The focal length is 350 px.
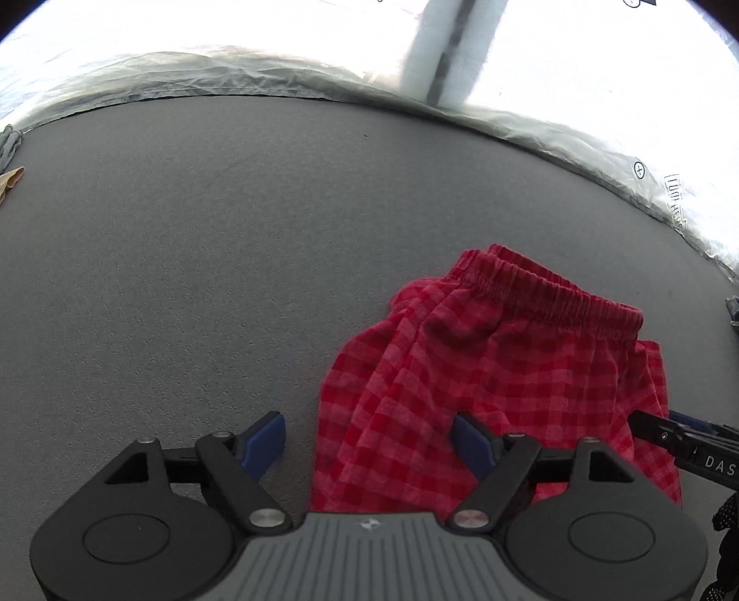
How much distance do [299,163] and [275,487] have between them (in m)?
0.25

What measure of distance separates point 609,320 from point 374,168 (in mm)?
226

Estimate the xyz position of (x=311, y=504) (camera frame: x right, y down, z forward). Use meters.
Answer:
(-0.024, 0.071, 0.134)

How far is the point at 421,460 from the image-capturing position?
135 mm

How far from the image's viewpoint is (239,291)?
7.62 inches

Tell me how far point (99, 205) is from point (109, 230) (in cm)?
4.3

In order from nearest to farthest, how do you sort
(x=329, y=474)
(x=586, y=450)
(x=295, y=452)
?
(x=586, y=450) → (x=329, y=474) → (x=295, y=452)

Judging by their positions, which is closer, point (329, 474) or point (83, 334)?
point (329, 474)

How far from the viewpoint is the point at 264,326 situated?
18.6cm

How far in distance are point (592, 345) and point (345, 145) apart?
271mm

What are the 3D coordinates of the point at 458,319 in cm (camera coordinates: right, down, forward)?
(4.4, -0.9, 16.6)

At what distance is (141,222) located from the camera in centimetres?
20.5

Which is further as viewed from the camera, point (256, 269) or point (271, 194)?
point (271, 194)

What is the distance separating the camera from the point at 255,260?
207mm

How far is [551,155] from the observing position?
381mm

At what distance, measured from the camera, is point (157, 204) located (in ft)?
0.71

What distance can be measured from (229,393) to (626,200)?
1.984 ft

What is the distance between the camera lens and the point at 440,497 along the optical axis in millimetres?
132

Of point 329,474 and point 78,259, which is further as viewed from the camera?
point 78,259

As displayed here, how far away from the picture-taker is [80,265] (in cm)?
17.8

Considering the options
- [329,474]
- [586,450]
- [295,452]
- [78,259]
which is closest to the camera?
[586,450]

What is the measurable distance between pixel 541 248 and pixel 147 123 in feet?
1.44

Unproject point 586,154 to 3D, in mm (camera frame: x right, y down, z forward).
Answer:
(325, -274, 384)
